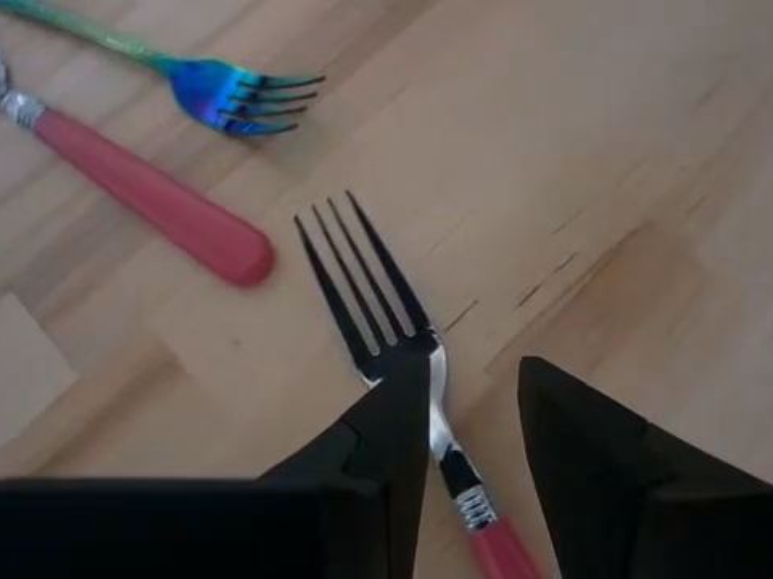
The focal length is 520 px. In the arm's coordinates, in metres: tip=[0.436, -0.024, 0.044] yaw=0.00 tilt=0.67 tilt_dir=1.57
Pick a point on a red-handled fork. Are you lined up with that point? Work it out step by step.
Red-handled fork: pixel (501, 554)
Where the gripper would land, going straight down: (468, 410)
Error right in the image: about 0.008 m
Error up in the image: about -0.039 m
Image right, in the arm's axes = (cos(yaw), sin(yaw)) = (cos(0.00), sin(0.00)) = (1.000, 0.000)
Image up, in the arm's axes = (-sin(yaw), cos(yaw)) = (0.000, 1.000)
Move = error right * image right + error up * image up = 0.008 * (1.000, 0.000) + (-0.039) * (0.000, 1.000) = (0.008, -0.039) m
Goal = tip + move = (0.436, -0.024) + (0.008, -0.039) = (0.444, -0.063) m
Distance to move = sqrt(0.008^2 + (-0.039)^2) = 0.040 m
Lined up (within 0.02 m)? 0.040 >= 0.02, so no
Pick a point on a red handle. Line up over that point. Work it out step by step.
Red handle: pixel (229, 246)
Where the gripper would land, going straight down: (468, 410)
Error right in the image: about -0.076 m
Error up in the image: about 0.050 m
Image right, in the arm's axes = (cos(yaw), sin(yaw)) = (cos(0.00), sin(0.00)) = (1.000, 0.000)
Image up, in the arm's axes = (-sin(yaw), cos(yaw)) = (0.000, 1.000)
Move = error right * image right + error up * image up = -0.076 * (1.000, 0.000) + 0.050 * (0.000, 1.000) = (-0.076, 0.050) m
Goal = tip + move = (0.436, -0.024) + (-0.076, 0.050) = (0.360, 0.026) m
Distance to move = sqrt((-0.076)^2 + 0.050^2) = 0.091 m
Lined up before the move (within 0.02 m)? 0.091 >= 0.02, so no
